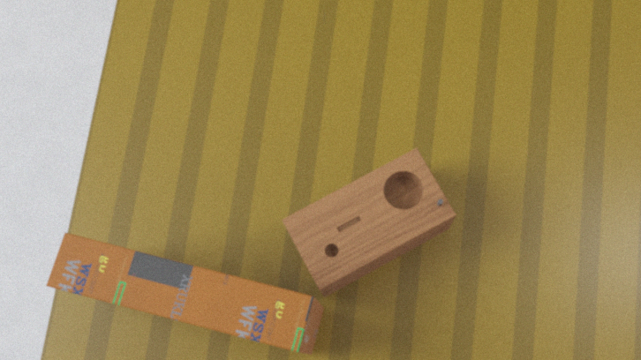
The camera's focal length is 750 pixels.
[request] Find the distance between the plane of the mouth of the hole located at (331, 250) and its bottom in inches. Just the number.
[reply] 0.4
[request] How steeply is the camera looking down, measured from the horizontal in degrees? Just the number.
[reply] 75
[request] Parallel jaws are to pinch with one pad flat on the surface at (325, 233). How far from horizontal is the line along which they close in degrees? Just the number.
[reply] 90
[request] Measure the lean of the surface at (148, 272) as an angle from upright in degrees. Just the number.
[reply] 90
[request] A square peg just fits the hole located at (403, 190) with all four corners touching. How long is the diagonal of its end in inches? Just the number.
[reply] 1.3
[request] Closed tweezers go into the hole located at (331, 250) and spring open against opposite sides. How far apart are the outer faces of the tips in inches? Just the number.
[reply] 0.4
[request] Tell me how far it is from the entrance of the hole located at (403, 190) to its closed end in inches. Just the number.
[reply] 0.8
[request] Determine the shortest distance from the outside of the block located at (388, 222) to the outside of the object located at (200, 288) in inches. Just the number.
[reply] 0.4
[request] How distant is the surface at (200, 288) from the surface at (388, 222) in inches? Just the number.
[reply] 6.1
